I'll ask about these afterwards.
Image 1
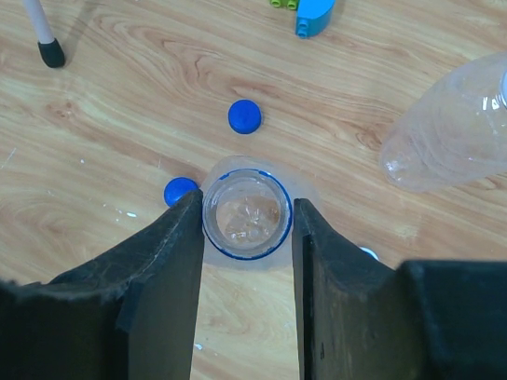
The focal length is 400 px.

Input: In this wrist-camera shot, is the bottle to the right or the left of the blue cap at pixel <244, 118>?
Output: Right
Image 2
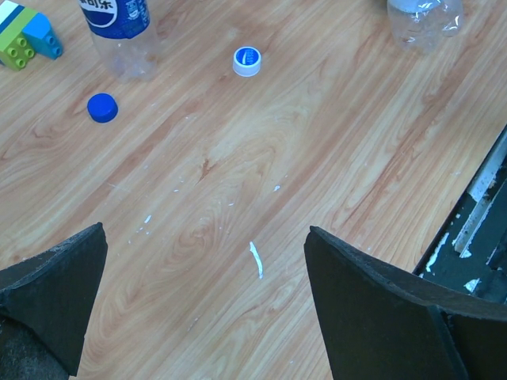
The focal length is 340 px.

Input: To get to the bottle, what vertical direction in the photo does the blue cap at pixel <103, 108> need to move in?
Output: Up
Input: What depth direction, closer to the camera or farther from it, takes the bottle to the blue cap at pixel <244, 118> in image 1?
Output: Farther
